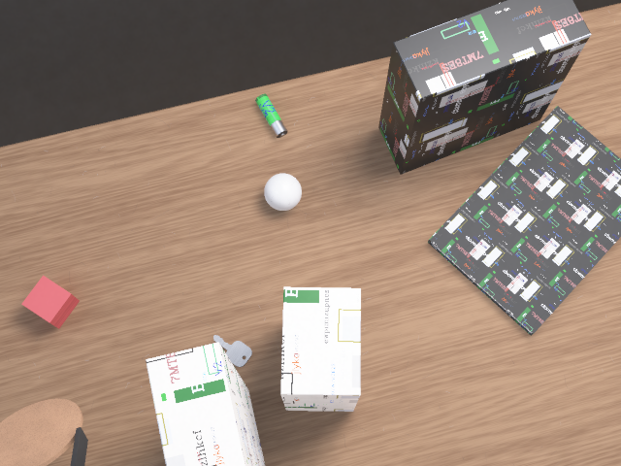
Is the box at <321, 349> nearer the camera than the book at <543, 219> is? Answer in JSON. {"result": true}
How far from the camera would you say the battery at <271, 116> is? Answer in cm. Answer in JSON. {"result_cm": 102.6}
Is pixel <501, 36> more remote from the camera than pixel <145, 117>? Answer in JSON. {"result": false}
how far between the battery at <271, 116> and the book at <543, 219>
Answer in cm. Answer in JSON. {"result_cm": 31.5}
